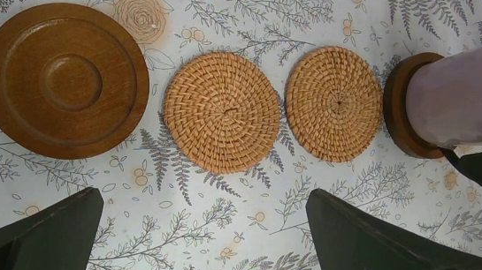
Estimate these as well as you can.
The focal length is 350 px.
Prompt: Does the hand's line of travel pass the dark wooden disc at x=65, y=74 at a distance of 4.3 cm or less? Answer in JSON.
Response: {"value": false}

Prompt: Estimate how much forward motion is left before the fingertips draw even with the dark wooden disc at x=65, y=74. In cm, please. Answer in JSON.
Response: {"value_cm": 11.5}

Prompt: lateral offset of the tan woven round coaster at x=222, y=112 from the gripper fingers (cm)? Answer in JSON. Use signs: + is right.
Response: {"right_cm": 1.3}

